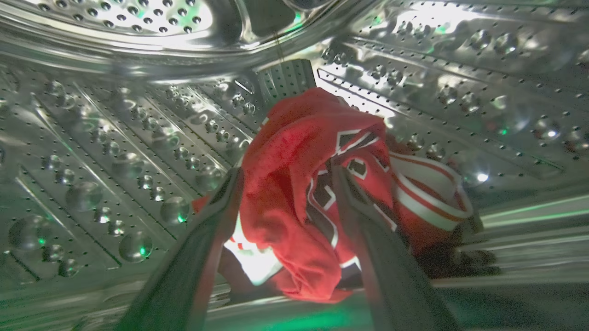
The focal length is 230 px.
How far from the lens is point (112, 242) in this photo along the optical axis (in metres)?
0.221

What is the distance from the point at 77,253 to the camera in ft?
0.674

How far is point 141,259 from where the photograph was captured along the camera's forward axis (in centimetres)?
22.4

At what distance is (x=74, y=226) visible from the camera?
0.212 metres

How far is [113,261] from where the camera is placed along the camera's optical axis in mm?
216

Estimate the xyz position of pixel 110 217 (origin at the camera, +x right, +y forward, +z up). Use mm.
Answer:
(-187, 228, -60)

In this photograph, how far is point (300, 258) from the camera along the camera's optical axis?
11.3 centimetres

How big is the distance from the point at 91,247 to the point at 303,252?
22.6 centimetres

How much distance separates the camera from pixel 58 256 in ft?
0.652

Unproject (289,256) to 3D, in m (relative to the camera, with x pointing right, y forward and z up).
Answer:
(-0.002, 0.113, -0.049)

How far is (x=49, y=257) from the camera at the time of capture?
19.6 cm

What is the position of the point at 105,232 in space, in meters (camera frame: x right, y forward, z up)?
(-0.187, 0.221, -0.074)

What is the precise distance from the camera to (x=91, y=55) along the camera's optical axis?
0.252 m
